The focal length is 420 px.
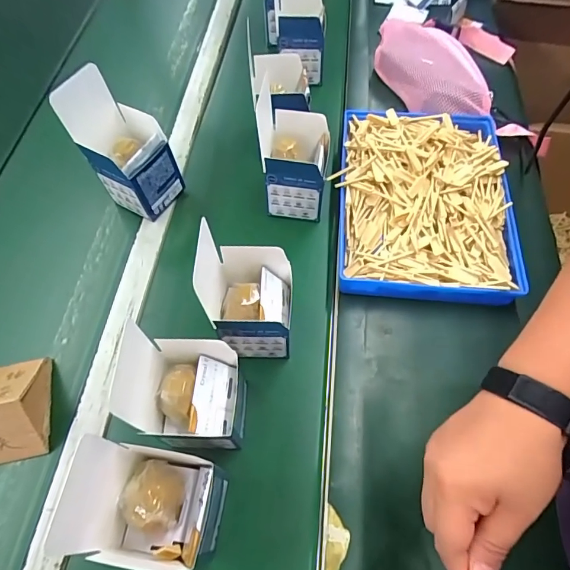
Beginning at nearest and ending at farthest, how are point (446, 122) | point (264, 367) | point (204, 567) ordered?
point (204, 567), point (264, 367), point (446, 122)

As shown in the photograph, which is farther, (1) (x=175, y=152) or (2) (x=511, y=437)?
(1) (x=175, y=152)

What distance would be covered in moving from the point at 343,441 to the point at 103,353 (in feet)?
1.02

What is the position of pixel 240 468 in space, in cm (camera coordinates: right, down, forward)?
(-4.8, 20.1, 45.7)

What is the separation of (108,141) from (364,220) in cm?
37.2

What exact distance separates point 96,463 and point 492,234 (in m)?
0.52

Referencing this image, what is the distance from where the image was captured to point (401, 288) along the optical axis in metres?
0.53

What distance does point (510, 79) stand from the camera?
31.06 inches

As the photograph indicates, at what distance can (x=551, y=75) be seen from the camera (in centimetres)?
109.3

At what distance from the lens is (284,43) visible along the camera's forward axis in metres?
0.71

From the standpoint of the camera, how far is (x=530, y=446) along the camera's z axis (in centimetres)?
29.0

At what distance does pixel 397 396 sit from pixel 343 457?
96 millimetres

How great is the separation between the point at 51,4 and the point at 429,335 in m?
1.31

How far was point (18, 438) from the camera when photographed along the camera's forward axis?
0.46 m

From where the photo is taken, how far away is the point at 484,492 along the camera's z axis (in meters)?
0.29

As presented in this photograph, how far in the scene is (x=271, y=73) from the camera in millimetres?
651

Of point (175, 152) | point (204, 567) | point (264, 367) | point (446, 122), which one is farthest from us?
point (175, 152)

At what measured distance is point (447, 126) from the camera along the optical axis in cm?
62.7

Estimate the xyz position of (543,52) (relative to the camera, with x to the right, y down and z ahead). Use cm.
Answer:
(64.4, -58.0, 103.8)

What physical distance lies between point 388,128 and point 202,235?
0.38 m

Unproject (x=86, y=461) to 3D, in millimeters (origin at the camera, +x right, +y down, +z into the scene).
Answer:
(-159, 141, 334)

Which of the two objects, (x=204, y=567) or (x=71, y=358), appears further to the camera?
(x=71, y=358)

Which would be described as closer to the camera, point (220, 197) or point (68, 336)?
point (68, 336)
